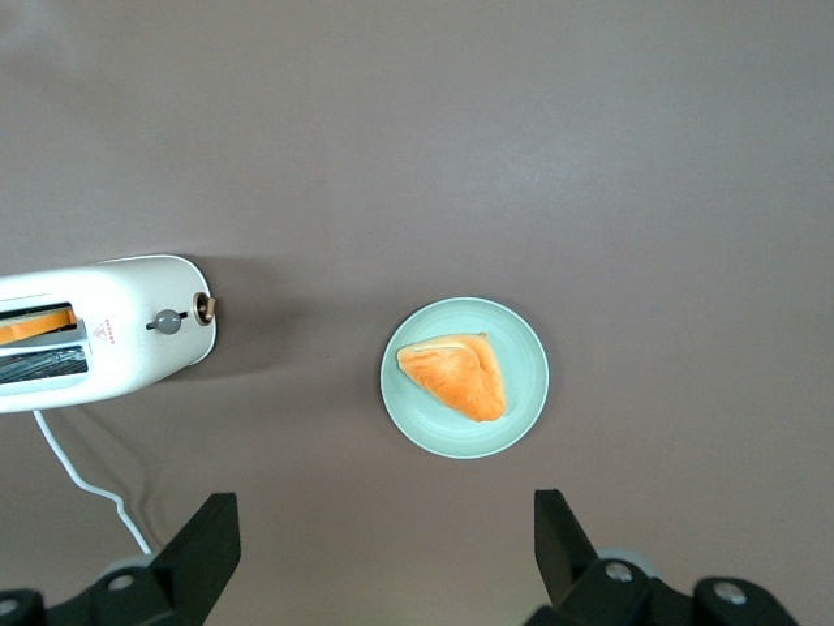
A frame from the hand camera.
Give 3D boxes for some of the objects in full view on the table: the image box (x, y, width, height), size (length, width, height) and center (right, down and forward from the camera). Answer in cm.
- light green plate: [381, 297, 168, 162]; [19.5, 19.3, 2.0]; [5.8, 8.0, 60.8] cm

